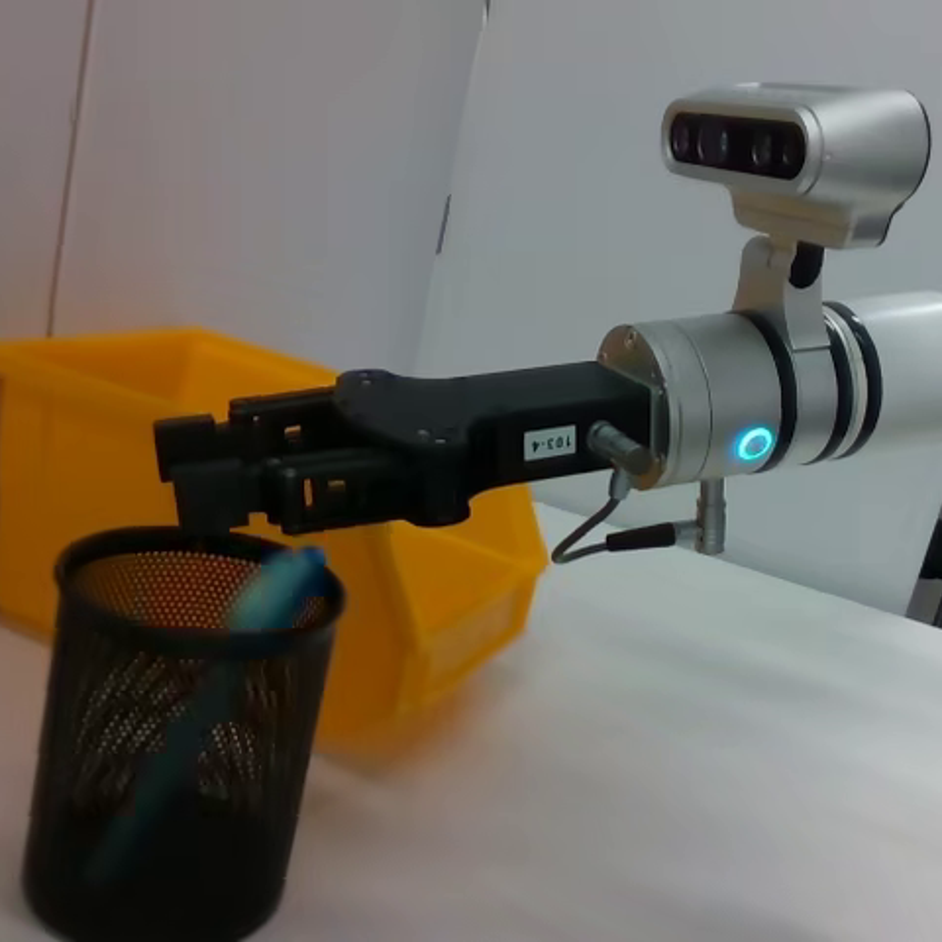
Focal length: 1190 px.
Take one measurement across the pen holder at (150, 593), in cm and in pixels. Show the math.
Real size: about 7.6 cm
Edge pixels: (43, 726), (308, 754)
Size in pixels = sqrt((308 - 43)^2 + (754 - 726)^2) = 266 px
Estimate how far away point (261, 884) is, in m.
0.369
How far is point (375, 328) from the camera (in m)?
0.849
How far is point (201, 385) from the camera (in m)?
0.606
